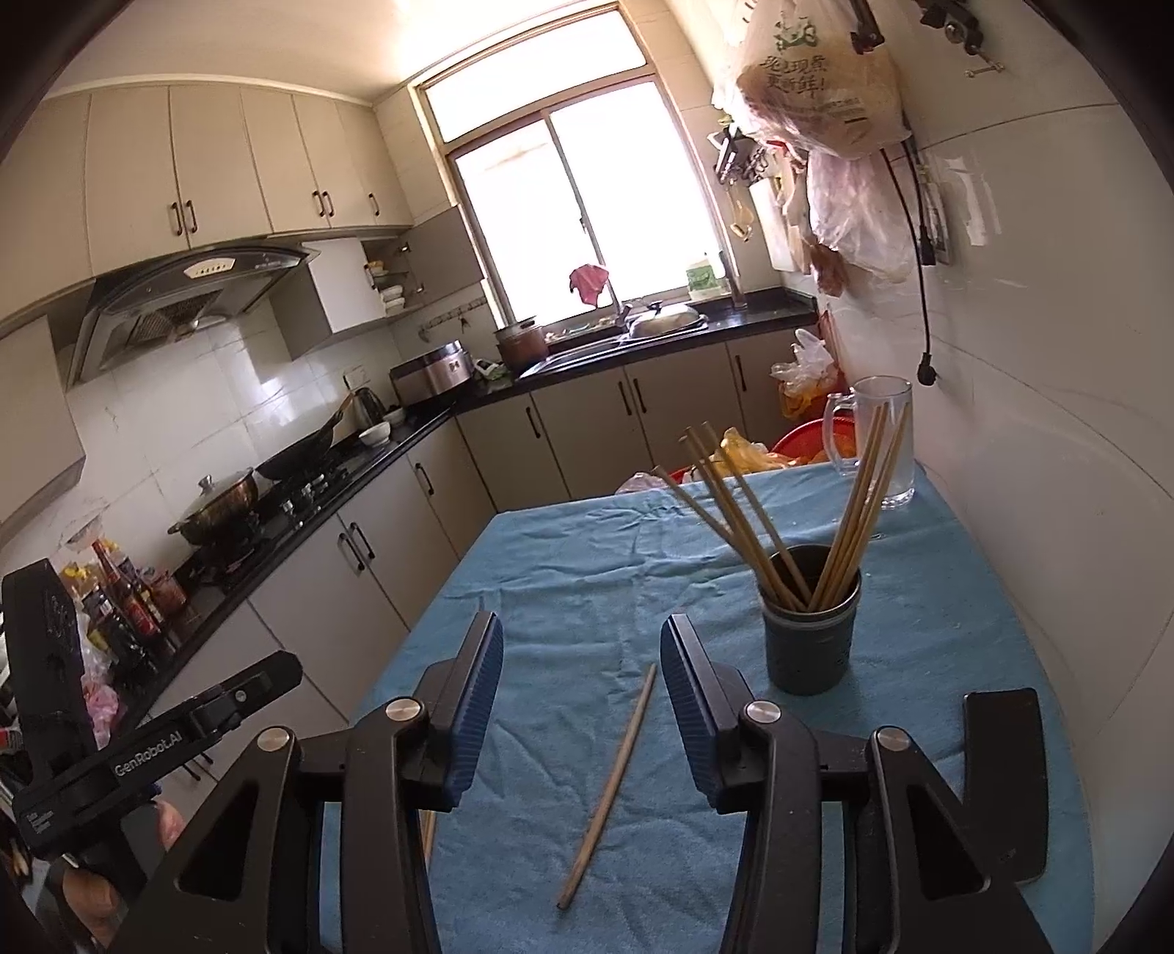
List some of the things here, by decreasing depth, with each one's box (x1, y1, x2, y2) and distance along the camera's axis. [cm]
metal cooking pot: [495, 318, 550, 376]; 191.6 cm
pink cloth: [569, 263, 609, 307]; 171.5 cm
metal cooking pot: [389, 341, 473, 406]; 169.8 cm
black frying pan: [256, 393, 354, 482]; 127.3 cm
white plastic bag: [770, 328, 835, 396]; 111.3 cm
white plastic bag: [613, 472, 665, 495]; 108.4 cm
metal cooking pot: [168, 468, 258, 546]; 94.8 cm
white plastic bag: [807, 151, 915, 283]; 50.1 cm
clear glass mug: [823, 376, 914, 509]; 43.0 cm
wooden chopstick: [682, 427, 802, 611]; 31.0 cm
wooden chopstick: [809, 406, 885, 612]; 29.9 cm
dark gray cup: [759, 545, 861, 695]; 29.0 cm
wooden chopstick: [556, 663, 657, 910]; 26.7 cm

